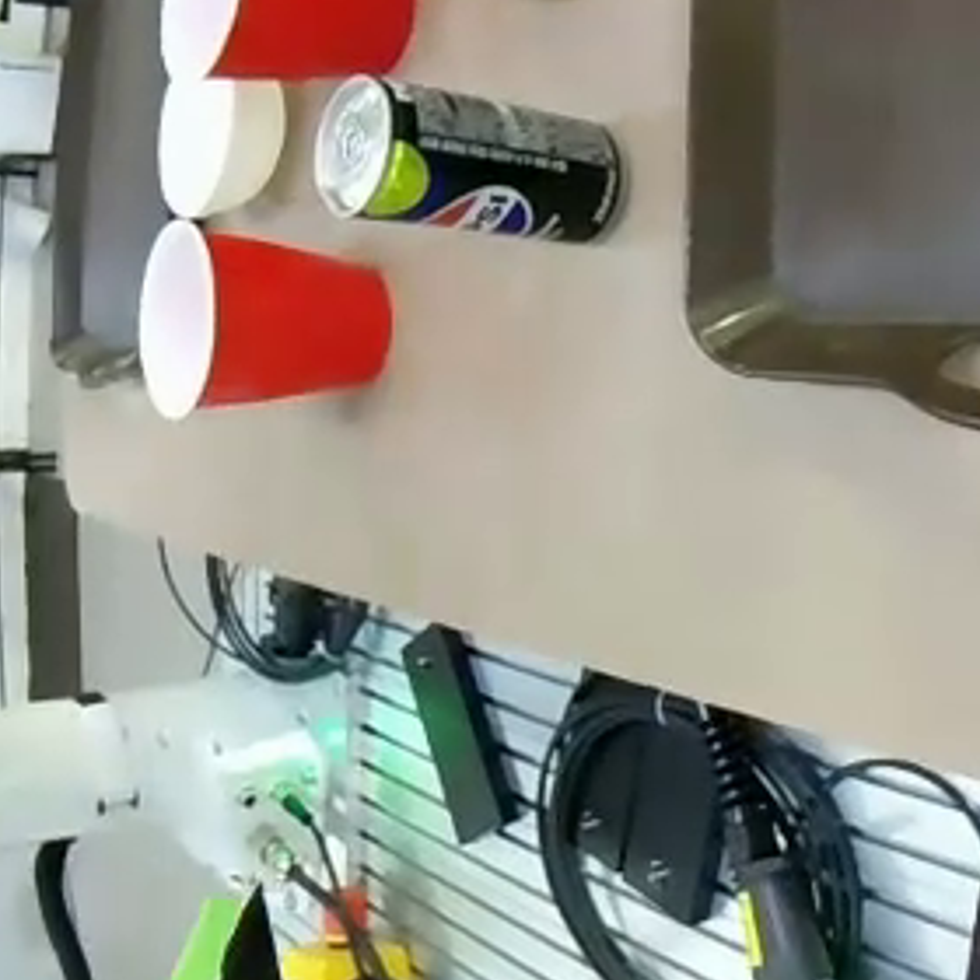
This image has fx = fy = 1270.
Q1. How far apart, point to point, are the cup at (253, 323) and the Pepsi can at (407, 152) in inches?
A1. 7.0 in

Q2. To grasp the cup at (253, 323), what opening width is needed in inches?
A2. 3.0 in

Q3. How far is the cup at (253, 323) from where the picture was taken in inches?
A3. 22.5 in

